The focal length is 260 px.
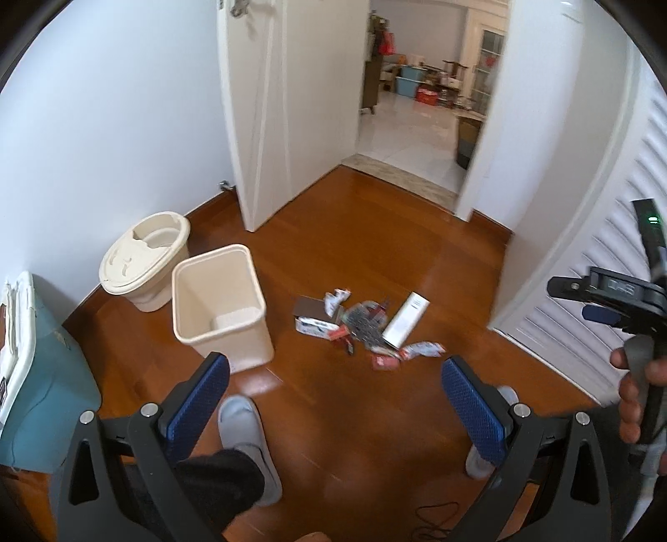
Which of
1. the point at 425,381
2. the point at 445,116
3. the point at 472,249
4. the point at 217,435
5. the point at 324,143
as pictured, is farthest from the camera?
the point at 445,116

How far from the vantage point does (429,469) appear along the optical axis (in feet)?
1.634

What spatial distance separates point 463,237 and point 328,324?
770 mm

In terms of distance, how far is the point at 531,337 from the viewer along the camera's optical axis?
25.38 inches

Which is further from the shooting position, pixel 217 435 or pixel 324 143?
pixel 324 143

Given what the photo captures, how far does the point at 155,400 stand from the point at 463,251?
1.270 metres

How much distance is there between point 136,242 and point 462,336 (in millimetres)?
1150

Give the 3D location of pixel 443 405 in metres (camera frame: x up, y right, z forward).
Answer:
(-0.347, 0.310, 0.614)

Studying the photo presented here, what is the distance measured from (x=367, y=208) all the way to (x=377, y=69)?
1.890 meters

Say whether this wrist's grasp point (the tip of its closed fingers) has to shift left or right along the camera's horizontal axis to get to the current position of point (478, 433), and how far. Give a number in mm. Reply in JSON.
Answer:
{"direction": "right", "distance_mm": 52}

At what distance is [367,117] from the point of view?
7.239ft

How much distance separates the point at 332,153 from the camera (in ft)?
4.214

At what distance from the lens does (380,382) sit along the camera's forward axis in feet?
2.168

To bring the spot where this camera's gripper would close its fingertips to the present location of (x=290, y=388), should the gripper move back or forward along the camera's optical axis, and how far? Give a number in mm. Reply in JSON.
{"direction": "forward", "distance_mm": 511}

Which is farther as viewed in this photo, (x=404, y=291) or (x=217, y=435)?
(x=404, y=291)

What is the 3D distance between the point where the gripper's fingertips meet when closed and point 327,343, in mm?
618

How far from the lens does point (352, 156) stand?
150.3 cm

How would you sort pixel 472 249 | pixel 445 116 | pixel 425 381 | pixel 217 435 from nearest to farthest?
pixel 217 435 < pixel 425 381 < pixel 472 249 < pixel 445 116

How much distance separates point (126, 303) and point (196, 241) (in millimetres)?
408

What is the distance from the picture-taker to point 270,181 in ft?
3.185

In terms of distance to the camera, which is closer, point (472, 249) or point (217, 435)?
point (217, 435)

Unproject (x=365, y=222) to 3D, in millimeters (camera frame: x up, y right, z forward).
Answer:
(255, 140, 1088)

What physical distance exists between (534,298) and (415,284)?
0.425 m

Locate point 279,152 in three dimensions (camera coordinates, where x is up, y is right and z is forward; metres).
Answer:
(0.516, -0.215, 0.926)

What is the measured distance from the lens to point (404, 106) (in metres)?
2.858

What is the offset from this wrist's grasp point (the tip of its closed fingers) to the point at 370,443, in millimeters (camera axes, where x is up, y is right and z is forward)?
(-375, 96, 422)

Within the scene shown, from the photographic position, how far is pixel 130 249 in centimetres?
67.5
